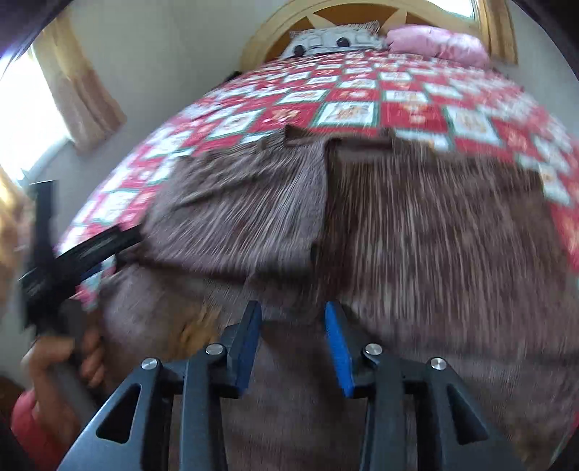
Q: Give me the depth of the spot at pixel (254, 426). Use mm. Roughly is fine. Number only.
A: 85
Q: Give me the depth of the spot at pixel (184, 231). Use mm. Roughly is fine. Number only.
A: 190
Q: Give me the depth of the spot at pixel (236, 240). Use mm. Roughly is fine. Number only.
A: 165
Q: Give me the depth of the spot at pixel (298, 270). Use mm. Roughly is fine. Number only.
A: 124
